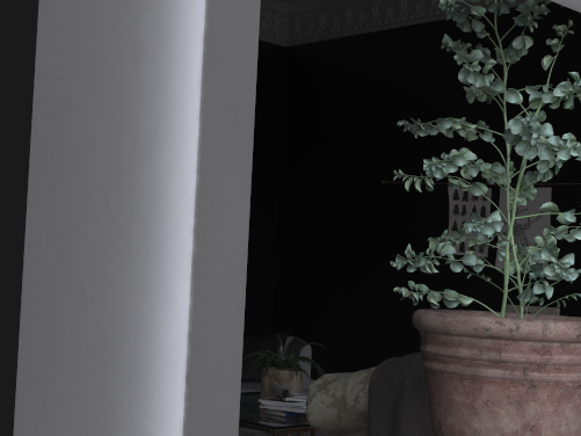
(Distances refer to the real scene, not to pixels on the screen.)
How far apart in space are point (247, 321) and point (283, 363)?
13.0 feet

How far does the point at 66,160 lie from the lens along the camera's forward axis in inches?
40.1

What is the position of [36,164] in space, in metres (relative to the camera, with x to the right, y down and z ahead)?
(-0.26, -0.06, 1.06)

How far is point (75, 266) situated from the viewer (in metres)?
0.99

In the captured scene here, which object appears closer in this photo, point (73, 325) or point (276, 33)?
point (73, 325)

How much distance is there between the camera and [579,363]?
1.87 metres

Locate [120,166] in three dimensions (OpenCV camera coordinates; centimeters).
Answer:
(-16, -5, 95)

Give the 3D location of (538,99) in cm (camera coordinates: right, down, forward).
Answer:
(49, -23, 206)

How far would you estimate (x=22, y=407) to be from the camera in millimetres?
1044

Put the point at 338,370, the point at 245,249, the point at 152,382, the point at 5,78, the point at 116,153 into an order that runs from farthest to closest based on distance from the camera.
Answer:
the point at 338,370, the point at 5,78, the point at 116,153, the point at 152,382, the point at 245,249

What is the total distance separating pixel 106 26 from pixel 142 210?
0.64ft

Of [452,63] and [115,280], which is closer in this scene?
[115,280]

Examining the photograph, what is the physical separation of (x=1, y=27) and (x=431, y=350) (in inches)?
45.3

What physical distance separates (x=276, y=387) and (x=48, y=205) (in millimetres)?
4564

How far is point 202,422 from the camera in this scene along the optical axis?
2.78 feet

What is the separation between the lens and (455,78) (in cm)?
871

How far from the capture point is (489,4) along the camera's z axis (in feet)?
27.8

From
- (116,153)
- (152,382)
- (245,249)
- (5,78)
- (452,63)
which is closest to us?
(245,249)

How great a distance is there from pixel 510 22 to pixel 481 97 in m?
6.39

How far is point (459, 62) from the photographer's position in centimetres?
196

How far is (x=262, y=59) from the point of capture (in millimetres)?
9919

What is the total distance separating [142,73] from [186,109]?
77mm

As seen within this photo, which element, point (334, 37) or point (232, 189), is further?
point (334, 37)
